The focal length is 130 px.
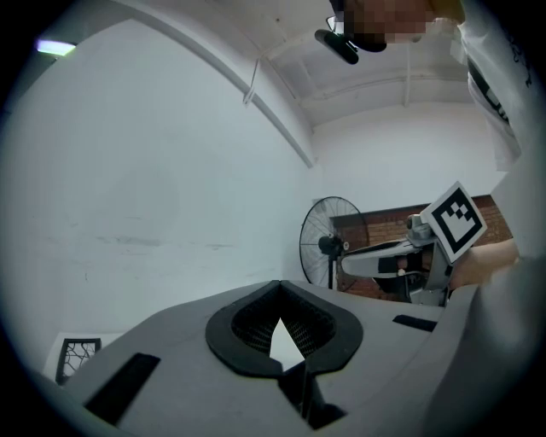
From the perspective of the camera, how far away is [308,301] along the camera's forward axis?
74mm

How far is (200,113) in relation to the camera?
0.47 metres

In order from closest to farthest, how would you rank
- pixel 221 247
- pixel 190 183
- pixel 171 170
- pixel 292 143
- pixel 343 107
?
pixel 171 170 < pixel 190 183 < pixel 221 247 < pixel 292 143 < pixel 343 107

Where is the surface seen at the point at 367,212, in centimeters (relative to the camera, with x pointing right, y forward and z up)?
(114.0, 142.2, 7.0)

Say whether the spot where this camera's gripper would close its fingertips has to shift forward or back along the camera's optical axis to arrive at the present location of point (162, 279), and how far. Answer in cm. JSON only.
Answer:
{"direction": "forward", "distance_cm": 19.7}

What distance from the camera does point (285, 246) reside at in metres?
0.95

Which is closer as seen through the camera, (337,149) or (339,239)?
(339,239)

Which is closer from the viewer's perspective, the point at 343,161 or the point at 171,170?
the point at 171,170

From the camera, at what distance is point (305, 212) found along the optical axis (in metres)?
1.41

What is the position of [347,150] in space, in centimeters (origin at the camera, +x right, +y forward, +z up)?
(106.3, 165.4, 100.1)

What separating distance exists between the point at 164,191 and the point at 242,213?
0.37 m

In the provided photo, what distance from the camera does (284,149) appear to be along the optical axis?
1189mm

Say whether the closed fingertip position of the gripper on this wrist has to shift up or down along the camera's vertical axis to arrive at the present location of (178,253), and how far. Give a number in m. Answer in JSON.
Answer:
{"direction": "down", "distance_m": 0.067}

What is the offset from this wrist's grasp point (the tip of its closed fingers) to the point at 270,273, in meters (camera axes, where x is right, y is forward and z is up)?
(-0.042, 0.660, -0.298)

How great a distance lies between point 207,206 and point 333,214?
101.1 cm

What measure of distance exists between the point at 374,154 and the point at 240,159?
71.82 inches

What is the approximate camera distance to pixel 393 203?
1248 millimetres

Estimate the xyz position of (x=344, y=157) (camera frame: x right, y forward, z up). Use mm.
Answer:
(997, 1668, 886)

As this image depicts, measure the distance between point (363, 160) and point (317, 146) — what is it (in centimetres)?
77.7

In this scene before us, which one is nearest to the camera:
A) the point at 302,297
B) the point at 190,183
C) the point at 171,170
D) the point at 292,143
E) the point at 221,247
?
the point at 302,297

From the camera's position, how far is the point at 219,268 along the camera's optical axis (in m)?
0.49

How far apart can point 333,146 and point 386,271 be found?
2187mm

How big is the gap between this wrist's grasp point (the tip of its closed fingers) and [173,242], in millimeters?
433

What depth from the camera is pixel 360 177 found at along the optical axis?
4.946 feet

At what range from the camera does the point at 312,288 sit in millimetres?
93

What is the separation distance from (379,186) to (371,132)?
2.947 ft

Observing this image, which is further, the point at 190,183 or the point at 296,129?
the point at 296,129
